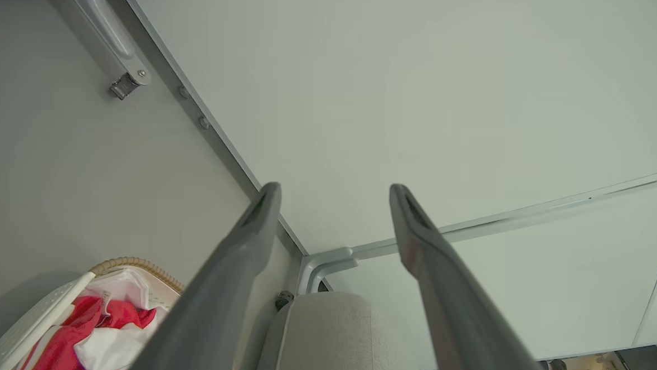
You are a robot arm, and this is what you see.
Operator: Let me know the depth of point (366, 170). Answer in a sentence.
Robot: From where the picture was taken, point (366, 170) is about 74.1 centimetres away.
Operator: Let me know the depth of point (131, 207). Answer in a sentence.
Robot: From where the picture was taken, point (131, 207) is about 51.1 centimetres away.
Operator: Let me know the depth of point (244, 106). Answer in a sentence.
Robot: From where the picture was taken, point (244, 106) is about 66.1 centimetres away.
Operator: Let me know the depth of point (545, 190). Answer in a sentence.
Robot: From where the picture was taken, point (545, 190) is about 72.4 centimetres away.
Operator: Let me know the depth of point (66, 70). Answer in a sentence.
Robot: From where the picture was taken, point (66, 70) is about 45.8 centimetres away.
